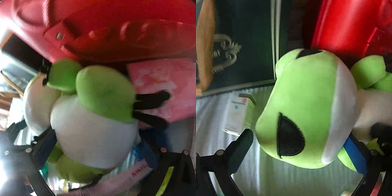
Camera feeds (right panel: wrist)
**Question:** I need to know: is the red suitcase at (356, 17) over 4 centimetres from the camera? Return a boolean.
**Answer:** True

